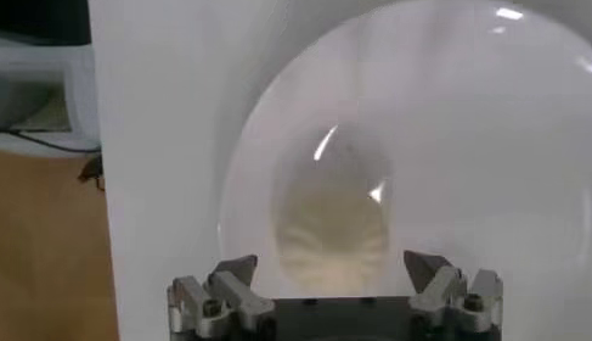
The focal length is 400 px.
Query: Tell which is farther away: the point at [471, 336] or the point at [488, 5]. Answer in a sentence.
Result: Seen from the camera, of the point at [471, 336] and the point at [488, 5] the further one is the point at [488, 5].
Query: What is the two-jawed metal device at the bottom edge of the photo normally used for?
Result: Gripping and picking up objects
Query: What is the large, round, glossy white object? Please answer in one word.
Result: Plate
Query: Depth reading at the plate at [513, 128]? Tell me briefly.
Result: The camera is separated from the plate at [513, 128] by 29.0cm.
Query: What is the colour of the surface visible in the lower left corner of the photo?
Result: Orange-brown
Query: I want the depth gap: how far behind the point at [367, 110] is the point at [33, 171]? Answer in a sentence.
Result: From the viewpoint, the point at [33, 171] is farther than the point at [367, 110] by approximately 79.5cm.
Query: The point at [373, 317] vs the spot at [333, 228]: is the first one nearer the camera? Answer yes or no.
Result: yes
